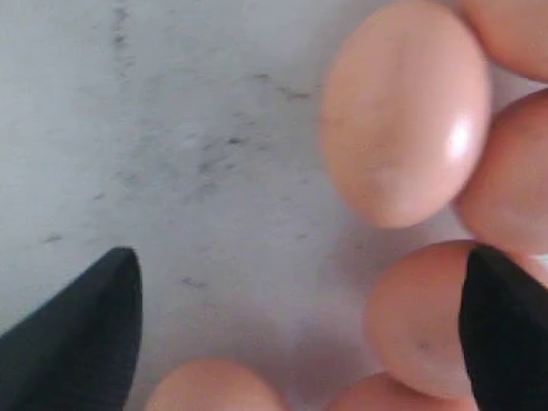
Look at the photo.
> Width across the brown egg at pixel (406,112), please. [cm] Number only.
4.0
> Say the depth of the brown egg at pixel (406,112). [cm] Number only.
13.5
